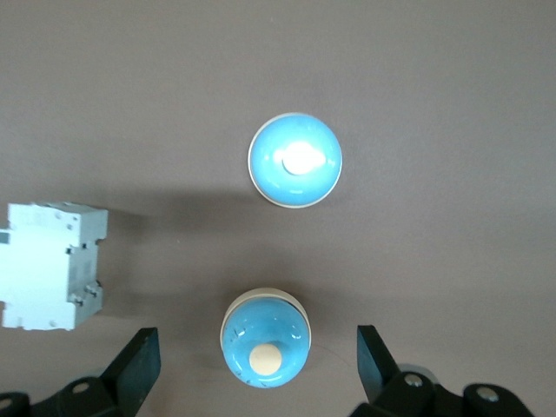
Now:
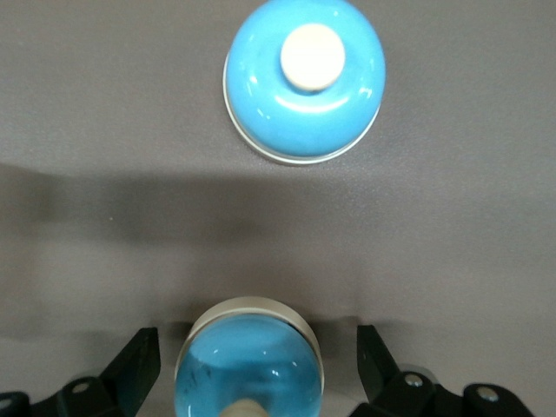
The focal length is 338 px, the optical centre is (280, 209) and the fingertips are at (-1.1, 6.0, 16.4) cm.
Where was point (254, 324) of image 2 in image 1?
[268, 303]
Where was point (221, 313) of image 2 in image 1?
[248, 297]
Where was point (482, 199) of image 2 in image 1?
[406, 224]
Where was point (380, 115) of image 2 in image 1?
[341, 176]
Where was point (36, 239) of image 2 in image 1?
[133, 254]
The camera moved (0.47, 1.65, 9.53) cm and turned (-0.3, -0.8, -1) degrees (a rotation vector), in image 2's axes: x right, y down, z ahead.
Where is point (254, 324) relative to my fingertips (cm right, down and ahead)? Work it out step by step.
Match in image 1: (268, 303)
Lens distortion: small
Corrected for the turn = (268, 303) rotated by (0.3, 0.8, 1) degrees = (271, 301)
Shift in y = 301 - 324 = -23 px
Pixels from centre = 301 - 209 = 92 px
Depth = (focal length * move down - pixels from centre * move ahead) / shift = (338 * 1.65 - 92 * 9.53) / (-23) = (557.7 - 876.76) / (-23) = -319.06 / (-23) = 13.9 cm
Right of the camera = (x - centre x) * depth / focal length = (254 - 280) * 13.9 / 338 = -1.1 cm
Down from the camera = (y - centre y) * depth / focal length = (324 - 209) * 13.9 / 338 = 4.7 cm
Offset = (right, down, depth) - fingertips = (-1.1, 4.7, 13.9) - (-1.1, 6.0, 16.4) = (0.0, -1.3, -2.5) cm
Would closing now pinch that exact spot? maybe
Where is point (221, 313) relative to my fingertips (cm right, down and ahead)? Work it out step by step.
Match in image 1: (248, 297)
Lens distortion: small
Corrected for the turn = (248, 297) rotated by (0.3, 0.8, 1) degrees = (251, 294)
Shift in x = 251 - 221 = 30 px
Pixels from centre = 251 - 280 = -29 px
Depth = (focal length * move right - pixels from centre * move ahead) / shift = (338 * 0.47 - (-29) * 9.53) / 30 = (158.86 - (-276.37)) / 30 = 435.23 / 30 = 14.5 cm
Right of the camera = (x - centre x) * depth / focal length = (221 - 280) * 14.5 / 338 = -2.5 cm
Down from the camera = (y - centre y) * depth / focal length = (313 - 209) * 14.5 / 338 = 4.5 cm
Offset = (right, down, depth) - fingertips = (-2.5, 4.5, 14.5) - (-1.1, 6.0, 16.4) = (-1.4, -1.5, -1.9) cm
Would closing now pinch that exact spot? maybe
